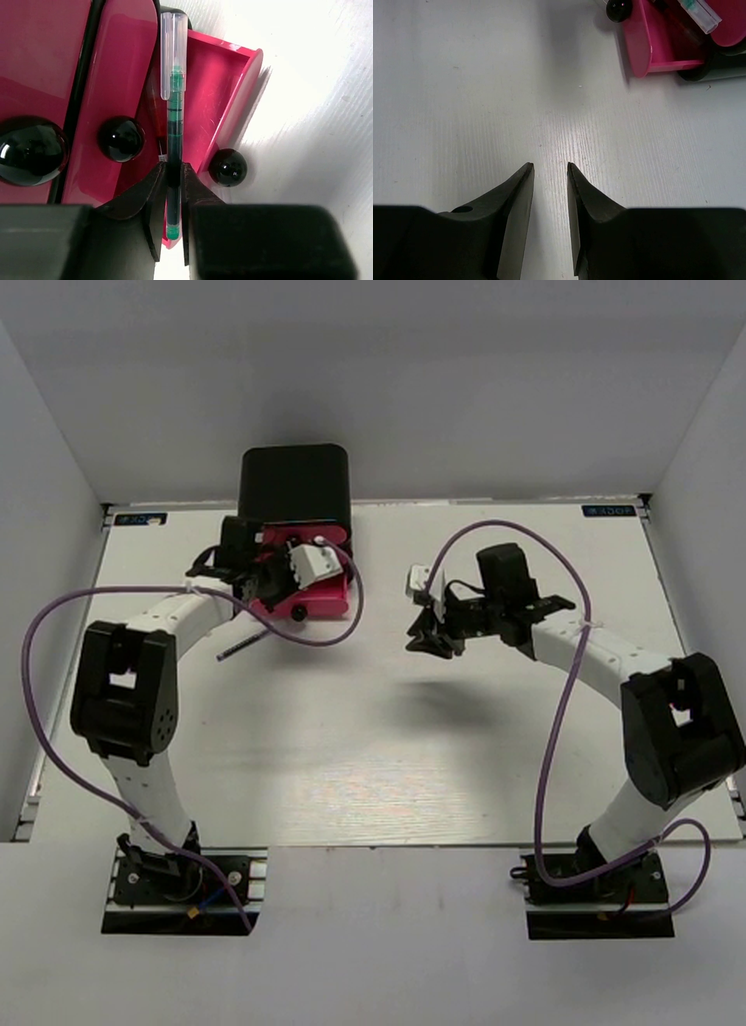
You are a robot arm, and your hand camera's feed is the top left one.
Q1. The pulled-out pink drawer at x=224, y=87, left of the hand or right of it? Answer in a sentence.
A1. Aligning the TCP with the pulled-out pink drawer at x=224, y=87 requires a shift to the right.

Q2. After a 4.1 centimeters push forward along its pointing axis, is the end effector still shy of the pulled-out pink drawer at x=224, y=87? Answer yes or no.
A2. yes

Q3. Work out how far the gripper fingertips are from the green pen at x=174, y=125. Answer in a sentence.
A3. Right now, the green pen at x=174, y=125 is 30 millimeters from the gripper tips.

